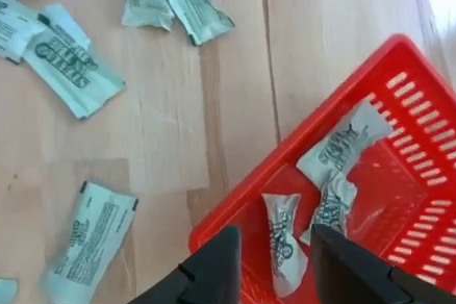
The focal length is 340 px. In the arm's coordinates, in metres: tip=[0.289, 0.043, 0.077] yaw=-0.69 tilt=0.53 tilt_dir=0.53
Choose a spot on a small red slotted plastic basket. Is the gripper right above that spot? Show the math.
Small red slotted plastic basket: pixel (438, 181)
Spot straight below the gripper: (239, 237)
Gap right in the image ≈ 0.128 m
Gap up in the image ≈ 0.035 m
Image right, in the arm's axes = (cos(yaw), sin(yaw)) = (cos(-0.69), sin(-0.69)) = (0.771, -0.637)
Image up, in the arm's axes = (-sin(yaw), cos(yaw)) = (0.637, 0.771)
Move = gap right * image right + gap up * image up = 0.128 * (0.771, -0.637) + 0.035 * (0.637, 0.771) = (0.121, -0.055) m
Target = tip + move = (0.289, 0.043) + (0.121, -0.055) = (0.410, -0.012) m
Distance to move = sqrt(0.121^2 + (-0.055)^2) = 0.133 m
Lined up (within 0.02 m)? 0.133 >= 0.02, so no
